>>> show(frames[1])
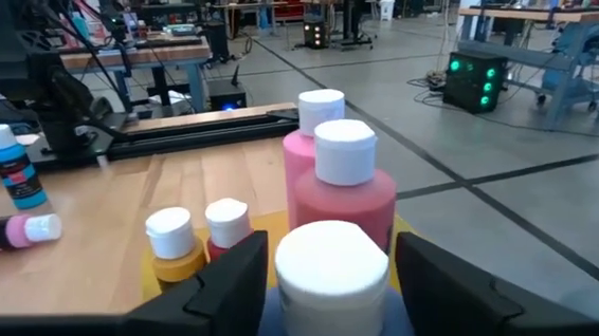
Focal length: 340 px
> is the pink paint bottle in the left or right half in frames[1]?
Left.
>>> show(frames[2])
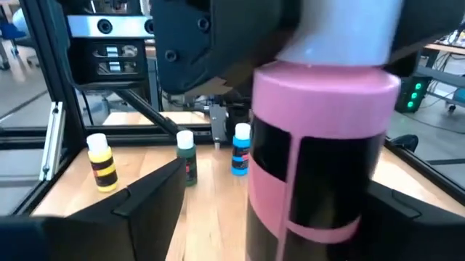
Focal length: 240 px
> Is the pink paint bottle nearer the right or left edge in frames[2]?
Right.
